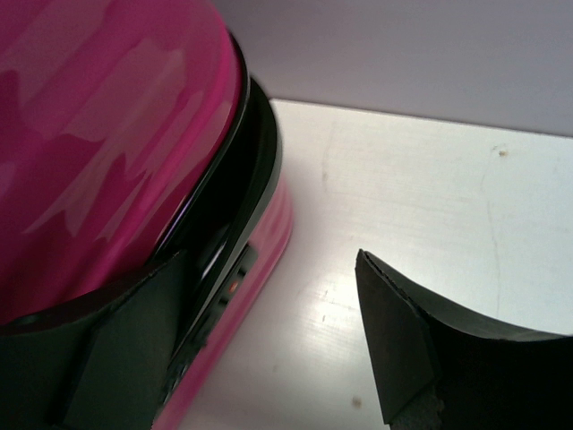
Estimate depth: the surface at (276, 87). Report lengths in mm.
297 millimeters
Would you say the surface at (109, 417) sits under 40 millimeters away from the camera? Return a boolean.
false
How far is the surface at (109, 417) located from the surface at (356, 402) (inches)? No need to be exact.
7 inches
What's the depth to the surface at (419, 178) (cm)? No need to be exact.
26 centimeters
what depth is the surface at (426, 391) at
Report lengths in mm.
75 millimeters
